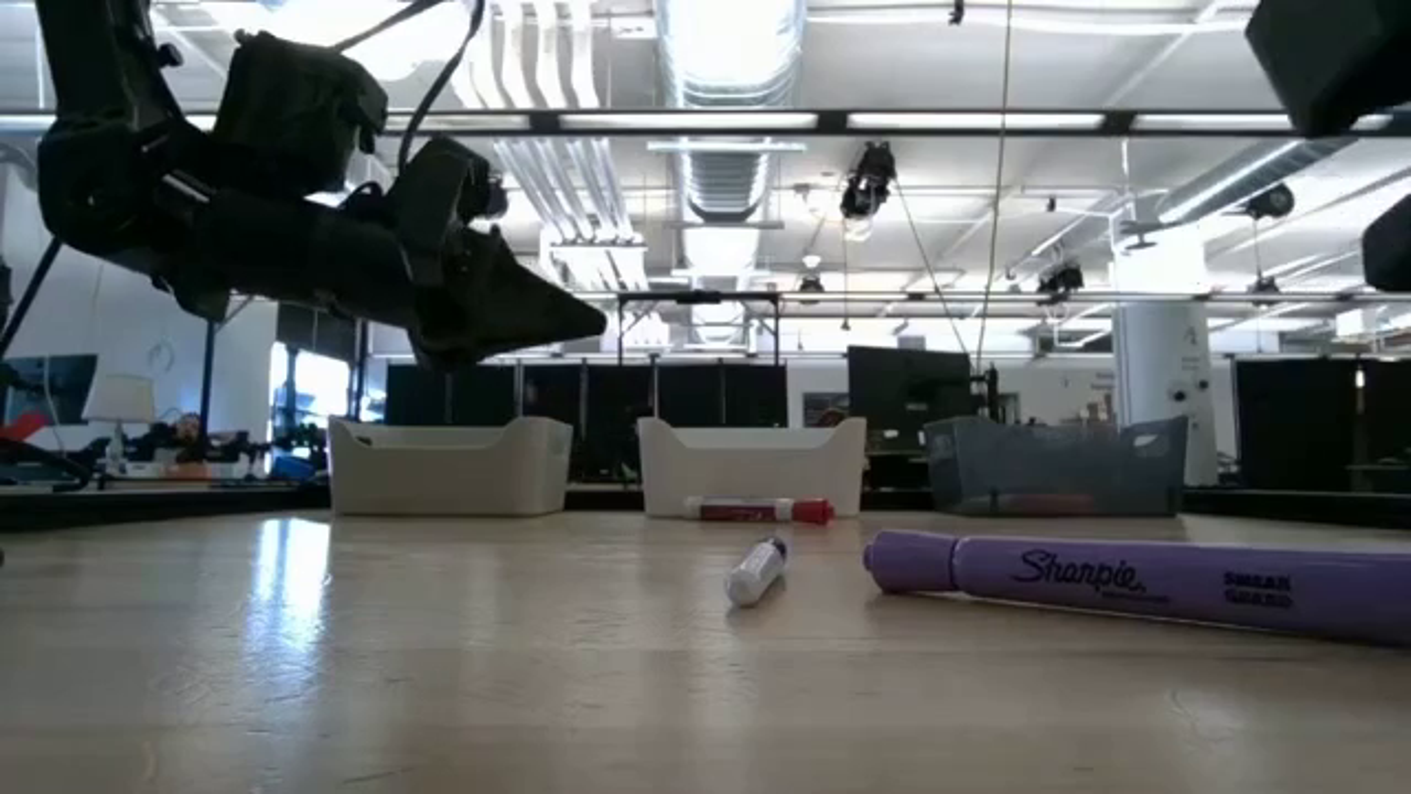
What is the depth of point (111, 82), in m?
0.38
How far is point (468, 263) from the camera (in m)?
0.37
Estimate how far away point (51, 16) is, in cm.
37.8
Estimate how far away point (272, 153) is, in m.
0.37
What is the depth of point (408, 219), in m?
0.31
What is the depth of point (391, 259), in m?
0.37
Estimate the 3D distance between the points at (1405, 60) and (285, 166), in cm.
43.3
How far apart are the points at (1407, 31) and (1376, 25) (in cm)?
1.6
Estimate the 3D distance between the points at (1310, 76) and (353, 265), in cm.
37.7
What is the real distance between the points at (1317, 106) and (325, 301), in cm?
39.9
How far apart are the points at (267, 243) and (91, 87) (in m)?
0.13
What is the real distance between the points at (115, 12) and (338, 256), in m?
0.19
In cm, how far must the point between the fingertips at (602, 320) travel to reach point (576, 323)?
1.8
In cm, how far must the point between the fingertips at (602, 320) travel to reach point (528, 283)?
4.7
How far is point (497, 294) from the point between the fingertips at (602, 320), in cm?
6.1
